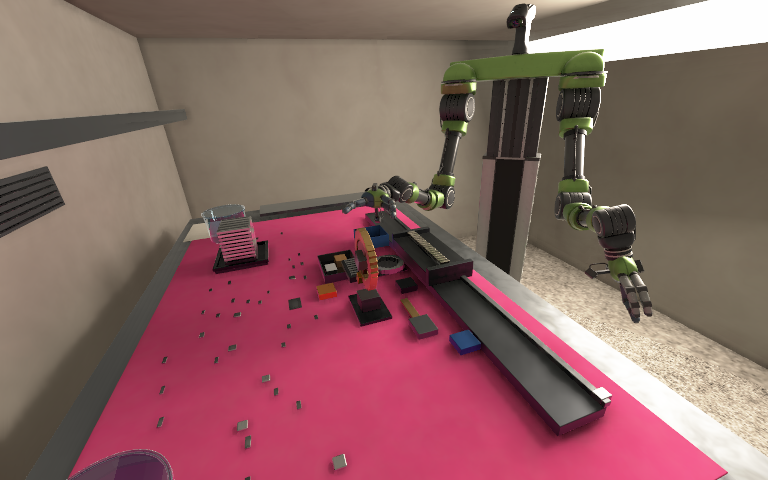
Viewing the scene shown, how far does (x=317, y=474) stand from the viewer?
571 millimetres

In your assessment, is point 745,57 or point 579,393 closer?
point 579,393

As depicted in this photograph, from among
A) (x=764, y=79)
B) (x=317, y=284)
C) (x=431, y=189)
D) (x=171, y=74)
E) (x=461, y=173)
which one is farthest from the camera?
(x=461, y=173)

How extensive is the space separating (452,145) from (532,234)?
225.6cm

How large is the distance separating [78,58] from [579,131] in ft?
6.581

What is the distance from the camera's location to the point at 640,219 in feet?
7.276

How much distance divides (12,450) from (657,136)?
3.136m

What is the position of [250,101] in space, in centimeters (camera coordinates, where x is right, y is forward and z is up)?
(-99.1, 236.7, 102.8)

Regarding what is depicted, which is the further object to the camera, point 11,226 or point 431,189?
point 431,189

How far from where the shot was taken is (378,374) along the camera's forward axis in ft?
2.530

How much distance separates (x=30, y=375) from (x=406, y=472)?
3.280ft

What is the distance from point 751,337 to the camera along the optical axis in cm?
177.1

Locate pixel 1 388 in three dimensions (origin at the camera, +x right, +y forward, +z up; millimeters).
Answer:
(-898, 749, -349)

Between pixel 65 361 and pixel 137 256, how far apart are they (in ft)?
2.205

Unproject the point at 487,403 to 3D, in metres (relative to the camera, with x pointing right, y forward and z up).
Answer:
(0.223, 0.687, -0.352)

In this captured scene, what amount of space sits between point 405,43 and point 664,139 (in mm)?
1935

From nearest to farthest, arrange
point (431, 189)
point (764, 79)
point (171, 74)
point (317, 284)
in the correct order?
point (317, 284) → point (431, 189) → point (764, 79) → point (171, 74)

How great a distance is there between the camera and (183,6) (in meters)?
1.448

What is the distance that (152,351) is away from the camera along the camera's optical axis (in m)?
0.877

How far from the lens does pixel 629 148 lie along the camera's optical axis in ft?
7.239

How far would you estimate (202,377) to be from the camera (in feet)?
2.578

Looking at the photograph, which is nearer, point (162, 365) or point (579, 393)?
point (579, 393)

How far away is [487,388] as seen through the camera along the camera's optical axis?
0.721m
